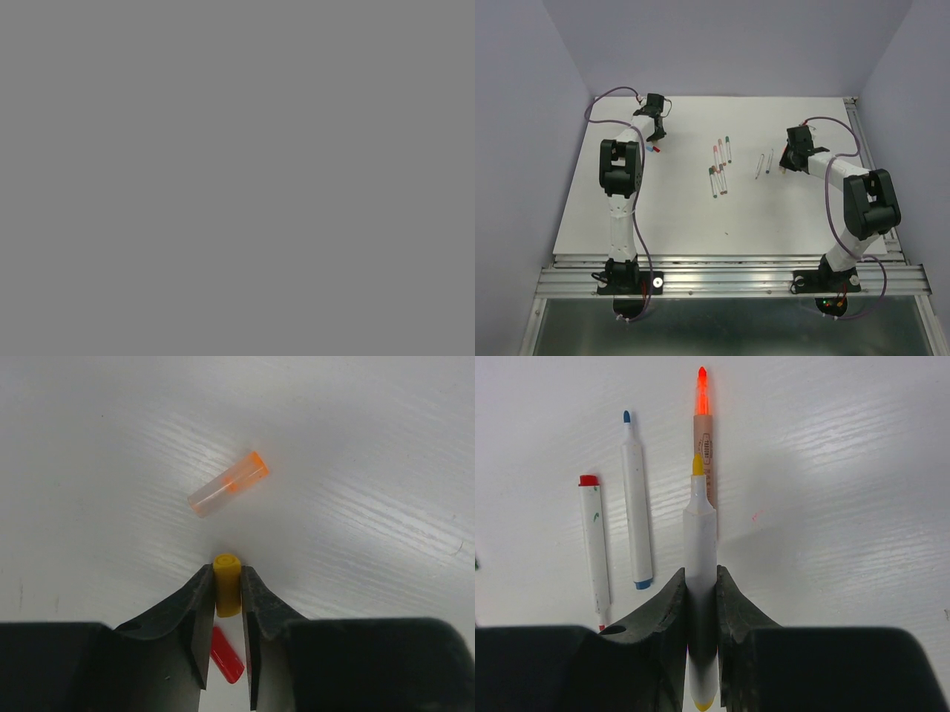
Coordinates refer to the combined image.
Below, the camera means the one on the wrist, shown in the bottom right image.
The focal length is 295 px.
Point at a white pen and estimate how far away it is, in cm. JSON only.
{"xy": [699, 535], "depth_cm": 11.1}
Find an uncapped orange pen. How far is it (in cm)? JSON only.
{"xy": [704, 423], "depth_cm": 16.6}
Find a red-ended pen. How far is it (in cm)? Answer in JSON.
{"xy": [595, 542], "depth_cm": 19.7}
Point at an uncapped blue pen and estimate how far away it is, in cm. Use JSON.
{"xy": [636, 504], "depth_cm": 18.5}
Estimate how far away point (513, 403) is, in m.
0.191
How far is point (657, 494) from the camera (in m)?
0.186
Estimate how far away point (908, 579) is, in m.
0.168
